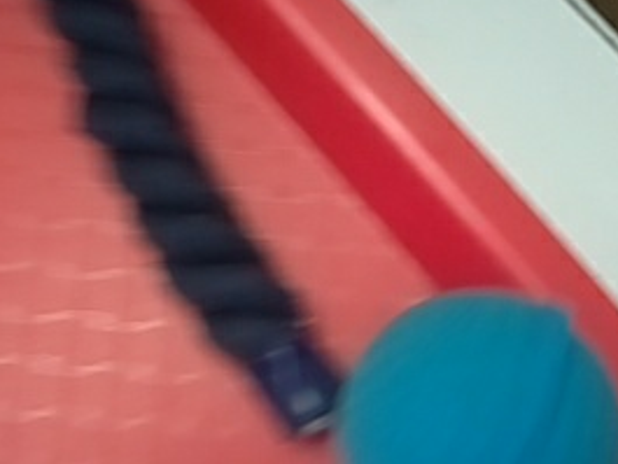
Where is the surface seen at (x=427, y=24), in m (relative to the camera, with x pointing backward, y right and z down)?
(-0.157, 0.023, -0.041)

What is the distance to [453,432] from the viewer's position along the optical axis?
98 mm

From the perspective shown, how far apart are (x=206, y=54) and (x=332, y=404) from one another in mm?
70

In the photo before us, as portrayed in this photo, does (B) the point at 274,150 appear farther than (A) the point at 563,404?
Yes

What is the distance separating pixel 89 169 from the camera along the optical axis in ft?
0.46

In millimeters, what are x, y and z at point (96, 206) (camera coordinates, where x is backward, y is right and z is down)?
(-138, -38, -5)

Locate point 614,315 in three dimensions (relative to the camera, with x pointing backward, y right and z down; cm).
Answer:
(-12.0, 4.8, 1.3)

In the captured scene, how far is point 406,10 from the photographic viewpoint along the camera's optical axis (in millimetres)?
158

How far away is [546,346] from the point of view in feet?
0.34

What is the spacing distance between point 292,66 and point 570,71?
5.8 cm

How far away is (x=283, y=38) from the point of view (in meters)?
0.14

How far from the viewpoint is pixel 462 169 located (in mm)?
125

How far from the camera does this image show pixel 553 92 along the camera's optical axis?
0.15 metres

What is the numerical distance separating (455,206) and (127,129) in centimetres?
5.5

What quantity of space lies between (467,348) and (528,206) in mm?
32

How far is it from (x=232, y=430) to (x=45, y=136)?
0.208ft

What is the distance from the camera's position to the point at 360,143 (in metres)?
0.13

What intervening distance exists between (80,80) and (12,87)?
21mm

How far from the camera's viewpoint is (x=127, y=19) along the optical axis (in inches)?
5.33
